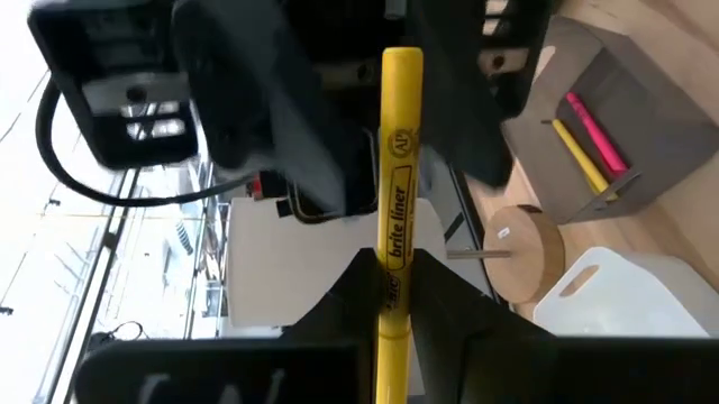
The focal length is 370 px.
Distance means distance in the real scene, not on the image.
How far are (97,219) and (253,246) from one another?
13.089ft

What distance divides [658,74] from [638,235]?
161mm

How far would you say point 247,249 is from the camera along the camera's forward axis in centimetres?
38.9

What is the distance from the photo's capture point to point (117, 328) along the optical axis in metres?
3.289

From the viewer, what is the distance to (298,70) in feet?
0.292

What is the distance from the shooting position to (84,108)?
121 mm

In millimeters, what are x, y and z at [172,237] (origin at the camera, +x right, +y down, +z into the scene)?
(-2056, 346, 3919)

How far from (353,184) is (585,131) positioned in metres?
0.458

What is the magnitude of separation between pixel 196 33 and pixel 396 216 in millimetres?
82

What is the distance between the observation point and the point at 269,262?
0.398m

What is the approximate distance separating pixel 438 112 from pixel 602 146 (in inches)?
15.15

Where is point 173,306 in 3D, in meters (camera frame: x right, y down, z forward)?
(-1.922, 1.035, 3.680)

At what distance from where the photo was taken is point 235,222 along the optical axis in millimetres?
392

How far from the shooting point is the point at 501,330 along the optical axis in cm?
6.1

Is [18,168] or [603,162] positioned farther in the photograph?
[18,168]

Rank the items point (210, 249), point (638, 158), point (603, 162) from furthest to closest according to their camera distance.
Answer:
point (210, 249)
point (603, 162)
point (638, 158)

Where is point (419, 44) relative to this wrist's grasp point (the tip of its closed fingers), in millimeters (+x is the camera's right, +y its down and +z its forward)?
(8, -70, 6)

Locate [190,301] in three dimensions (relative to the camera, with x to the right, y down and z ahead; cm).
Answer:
(-180.9, 101.0, 380.7)

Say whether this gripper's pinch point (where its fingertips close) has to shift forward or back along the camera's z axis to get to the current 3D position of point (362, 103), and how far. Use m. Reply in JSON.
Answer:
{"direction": "forward", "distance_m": 0.047}

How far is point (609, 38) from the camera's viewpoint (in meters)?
0.398

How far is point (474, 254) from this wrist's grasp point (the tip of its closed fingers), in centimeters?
43.9

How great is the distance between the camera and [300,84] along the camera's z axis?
0.087m

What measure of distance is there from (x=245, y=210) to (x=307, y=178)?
33.0 centimetres

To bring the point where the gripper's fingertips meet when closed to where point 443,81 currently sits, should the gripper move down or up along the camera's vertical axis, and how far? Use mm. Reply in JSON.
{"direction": "up", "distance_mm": 54}

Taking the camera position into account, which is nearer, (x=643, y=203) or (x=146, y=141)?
(x=146, y=141)

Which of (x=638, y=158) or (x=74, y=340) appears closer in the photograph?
(x=638, y=158)

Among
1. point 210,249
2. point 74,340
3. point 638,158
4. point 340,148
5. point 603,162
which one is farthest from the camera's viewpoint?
point 210,249
